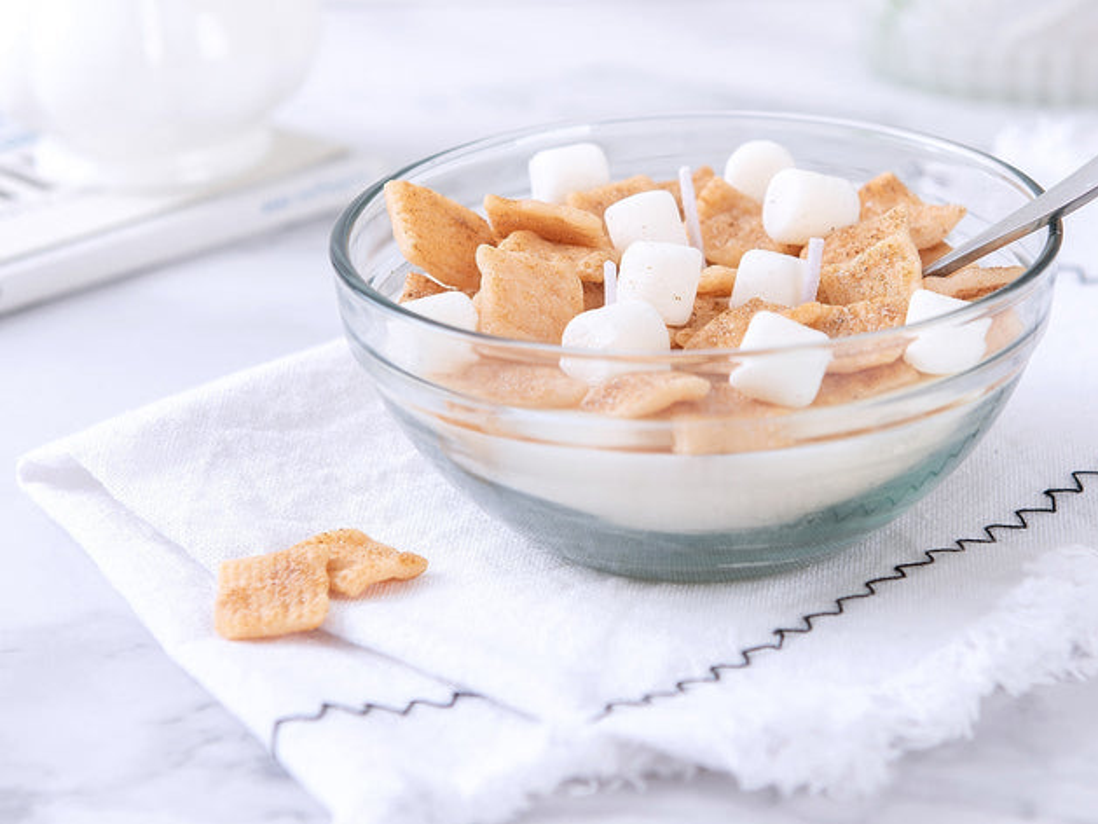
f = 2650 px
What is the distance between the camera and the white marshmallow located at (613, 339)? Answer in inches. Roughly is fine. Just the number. 17
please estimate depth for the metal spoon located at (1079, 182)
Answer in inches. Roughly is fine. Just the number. 18
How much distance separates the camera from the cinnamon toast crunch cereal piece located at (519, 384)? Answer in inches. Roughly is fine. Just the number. 16
